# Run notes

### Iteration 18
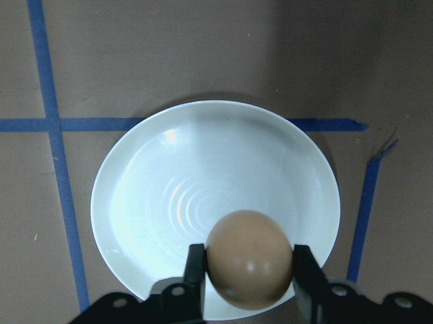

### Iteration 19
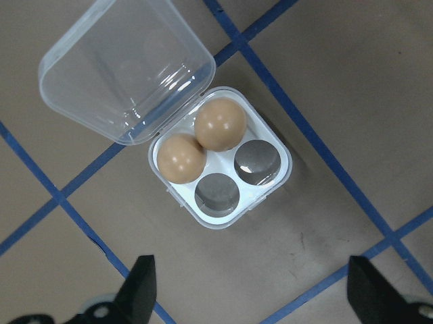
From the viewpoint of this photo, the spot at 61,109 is 0.297 m away.
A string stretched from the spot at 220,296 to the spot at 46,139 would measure 0.237 m.
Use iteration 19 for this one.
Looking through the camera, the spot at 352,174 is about 0.293 m away.

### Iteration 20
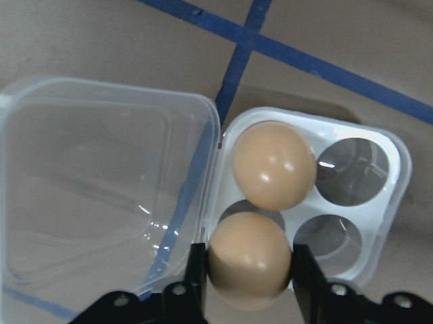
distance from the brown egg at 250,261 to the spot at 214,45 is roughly 0.124 m
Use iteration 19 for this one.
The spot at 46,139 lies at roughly 0.308 m from the camera.

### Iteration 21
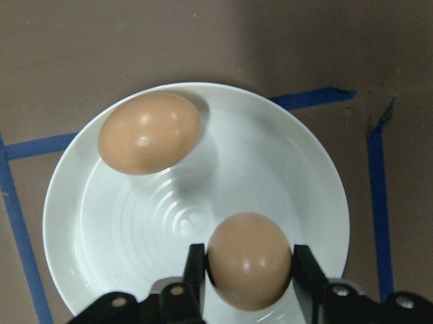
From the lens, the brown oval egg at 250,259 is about 0.128 m away.
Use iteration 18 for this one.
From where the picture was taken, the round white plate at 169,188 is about 0.238 m away.

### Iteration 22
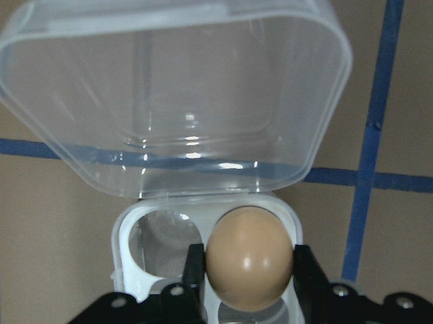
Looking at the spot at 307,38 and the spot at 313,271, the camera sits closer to the spot at 313,271.
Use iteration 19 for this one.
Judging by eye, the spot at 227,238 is 0.314 m from the camera.
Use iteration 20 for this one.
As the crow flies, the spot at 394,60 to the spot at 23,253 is 0.258 m.
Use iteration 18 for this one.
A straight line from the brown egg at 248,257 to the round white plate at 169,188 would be 0.118 m long.
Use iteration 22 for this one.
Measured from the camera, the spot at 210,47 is 0.179 m away.
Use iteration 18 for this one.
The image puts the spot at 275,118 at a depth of 0.209 m.
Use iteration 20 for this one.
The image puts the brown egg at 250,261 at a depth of 0.136 m.
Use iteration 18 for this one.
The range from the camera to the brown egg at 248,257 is 0.134 m.
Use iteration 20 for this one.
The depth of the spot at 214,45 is 0.185 m.
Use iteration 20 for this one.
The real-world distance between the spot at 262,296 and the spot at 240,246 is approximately 0.023 m.
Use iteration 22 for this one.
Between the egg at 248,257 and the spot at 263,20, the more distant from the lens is the spot at 263,20.
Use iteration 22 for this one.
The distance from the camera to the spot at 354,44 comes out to 0.178 m.
